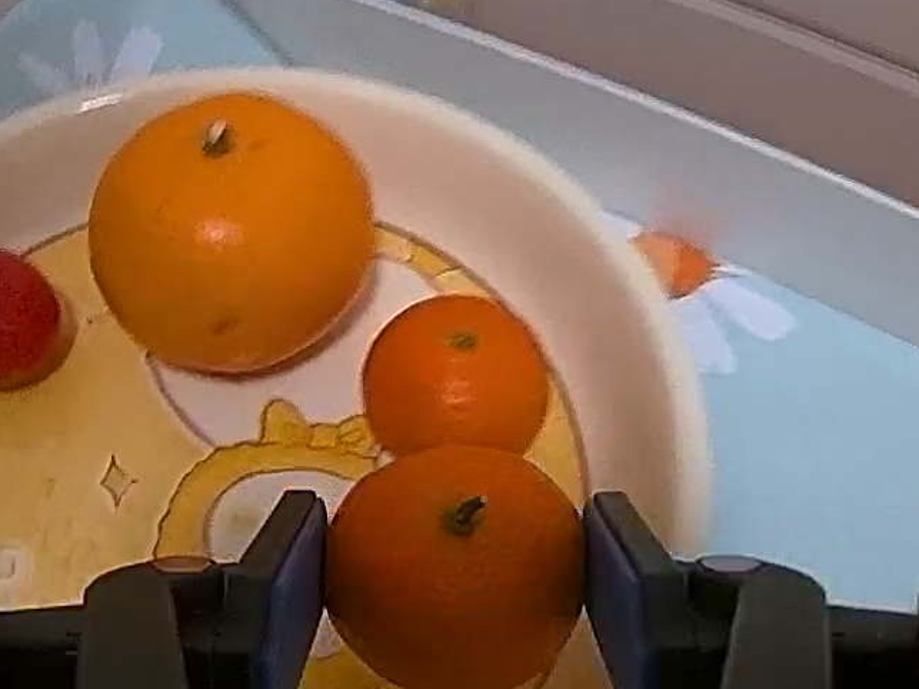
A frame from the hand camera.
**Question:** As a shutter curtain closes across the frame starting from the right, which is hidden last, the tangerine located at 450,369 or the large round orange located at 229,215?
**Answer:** The large round orange

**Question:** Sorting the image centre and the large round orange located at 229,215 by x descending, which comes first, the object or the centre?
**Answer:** The centre

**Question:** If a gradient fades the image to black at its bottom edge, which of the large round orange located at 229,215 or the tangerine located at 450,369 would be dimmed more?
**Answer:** The tangerine

